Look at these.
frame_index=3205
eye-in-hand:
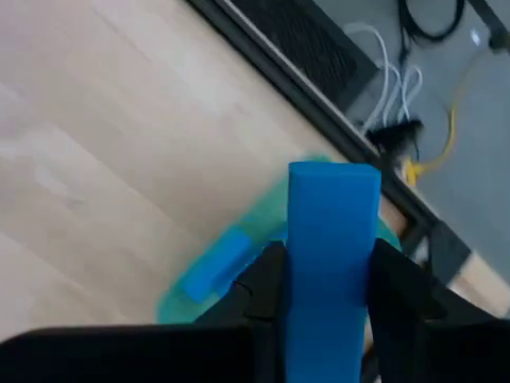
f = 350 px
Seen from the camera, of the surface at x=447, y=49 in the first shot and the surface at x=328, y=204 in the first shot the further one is the surface at x=447, y=49 in the first shot.
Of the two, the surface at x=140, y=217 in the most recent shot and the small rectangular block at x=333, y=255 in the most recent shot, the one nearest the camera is the small rectangular block at x=333, y=255 in the most recent shot.
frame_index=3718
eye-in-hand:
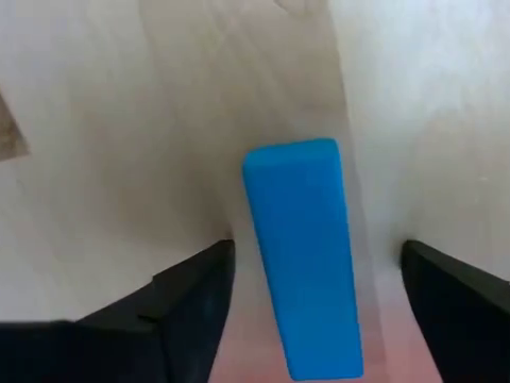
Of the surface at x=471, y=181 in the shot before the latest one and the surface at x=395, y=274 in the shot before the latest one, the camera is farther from the surface at x=471, y=181 in the shot before the latest one.
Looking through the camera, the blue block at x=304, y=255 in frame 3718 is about 8.1 cm away.
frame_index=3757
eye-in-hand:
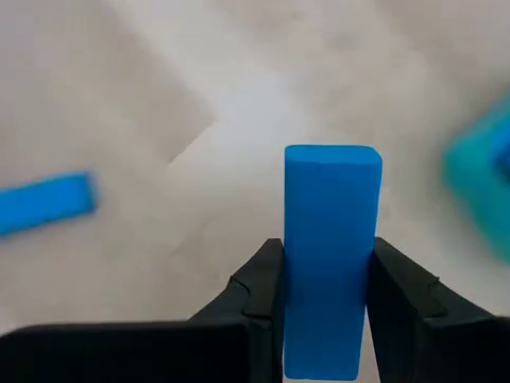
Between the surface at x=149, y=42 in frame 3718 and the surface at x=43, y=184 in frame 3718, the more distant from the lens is the surface at x=43, y=184 in frame 3718.
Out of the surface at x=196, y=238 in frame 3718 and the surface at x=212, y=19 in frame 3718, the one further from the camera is the surface at x=196, y=238 in frame 3718.
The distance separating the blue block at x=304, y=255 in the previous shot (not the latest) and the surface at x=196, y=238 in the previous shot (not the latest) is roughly 3.7 cm.
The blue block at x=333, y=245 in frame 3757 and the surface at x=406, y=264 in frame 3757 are 1.9 cm apart.
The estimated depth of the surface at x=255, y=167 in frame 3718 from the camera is 7.6 cm.
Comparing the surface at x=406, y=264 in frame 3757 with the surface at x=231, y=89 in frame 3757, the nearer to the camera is the surface at x=406, y=264 in frame 3757.
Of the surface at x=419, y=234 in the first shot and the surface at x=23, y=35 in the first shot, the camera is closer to the surface at x=23, y=35 in the first shot.
